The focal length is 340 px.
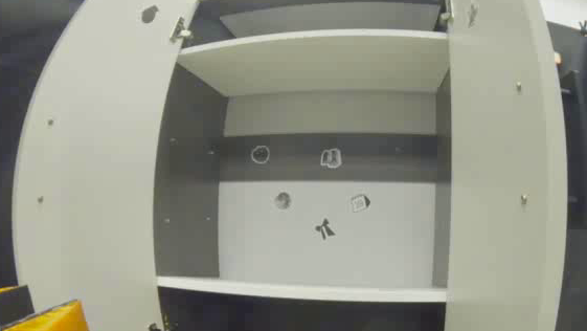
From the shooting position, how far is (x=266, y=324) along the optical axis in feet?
2.16

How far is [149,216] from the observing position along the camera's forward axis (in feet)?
1.69

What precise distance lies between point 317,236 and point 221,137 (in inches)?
14.02

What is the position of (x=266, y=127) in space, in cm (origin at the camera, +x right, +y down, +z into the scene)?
(-6.7, -10.4, 79.6)

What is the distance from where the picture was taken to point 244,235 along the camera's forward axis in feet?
2.48

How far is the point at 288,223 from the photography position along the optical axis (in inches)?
28.85

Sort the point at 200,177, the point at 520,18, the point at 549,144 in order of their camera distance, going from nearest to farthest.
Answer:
1. the point at 549,144
2. the point at 520,18
3. the point at 200,177

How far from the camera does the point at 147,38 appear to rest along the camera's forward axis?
0.49 metres

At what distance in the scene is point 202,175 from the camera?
28.07 inches

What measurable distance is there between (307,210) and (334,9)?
512 millimetres

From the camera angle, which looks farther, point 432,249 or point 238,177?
point 238,177

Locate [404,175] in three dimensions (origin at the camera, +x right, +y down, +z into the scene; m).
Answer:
(0.233, 0.021, 0.685)

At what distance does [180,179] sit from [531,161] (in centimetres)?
57.9

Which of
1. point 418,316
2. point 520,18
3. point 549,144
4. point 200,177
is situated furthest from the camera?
point 200,177

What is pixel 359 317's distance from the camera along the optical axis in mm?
607

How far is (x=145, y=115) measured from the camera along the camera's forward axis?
20.38 inches

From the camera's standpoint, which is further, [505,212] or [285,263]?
[285,263]

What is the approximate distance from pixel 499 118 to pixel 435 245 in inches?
17.07

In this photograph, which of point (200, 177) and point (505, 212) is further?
point (200, 177)

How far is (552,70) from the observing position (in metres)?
0.17

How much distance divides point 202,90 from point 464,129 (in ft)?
1.82

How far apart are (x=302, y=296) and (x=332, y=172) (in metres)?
0.37

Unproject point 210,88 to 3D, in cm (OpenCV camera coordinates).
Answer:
(-20.0, -20.8, 75.5)
